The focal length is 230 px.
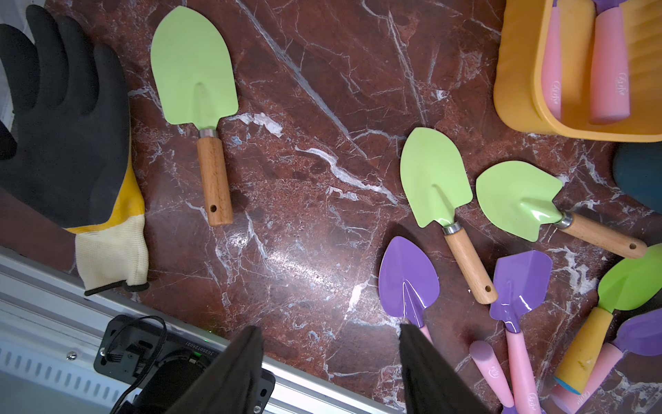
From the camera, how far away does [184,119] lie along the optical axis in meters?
0.229

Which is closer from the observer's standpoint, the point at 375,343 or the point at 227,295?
the point at 227,295

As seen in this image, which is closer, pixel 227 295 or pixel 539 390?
pixel 227 295

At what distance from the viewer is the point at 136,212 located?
240 mm

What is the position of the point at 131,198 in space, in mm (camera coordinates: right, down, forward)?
(-197, -6, 231)

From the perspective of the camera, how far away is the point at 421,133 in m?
0.245

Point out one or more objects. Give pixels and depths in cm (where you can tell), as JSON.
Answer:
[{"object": "rail", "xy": [43, 283]}, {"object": "black box", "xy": [118, 341], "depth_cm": 25.5}, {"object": "pink handles", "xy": [609, 71]}]

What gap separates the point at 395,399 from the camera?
0.306 metres

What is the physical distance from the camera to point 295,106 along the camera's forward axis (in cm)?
23.9

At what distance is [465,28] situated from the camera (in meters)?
0.235

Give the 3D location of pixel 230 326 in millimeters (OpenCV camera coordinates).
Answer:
(-118, 135, 275)

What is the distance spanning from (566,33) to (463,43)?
4.22 inches

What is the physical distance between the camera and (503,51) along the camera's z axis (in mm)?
227

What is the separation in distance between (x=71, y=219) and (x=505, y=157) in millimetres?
458

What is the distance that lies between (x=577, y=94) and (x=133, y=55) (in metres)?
0.454

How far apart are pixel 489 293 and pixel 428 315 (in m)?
0.075

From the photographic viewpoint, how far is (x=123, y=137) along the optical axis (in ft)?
0.690
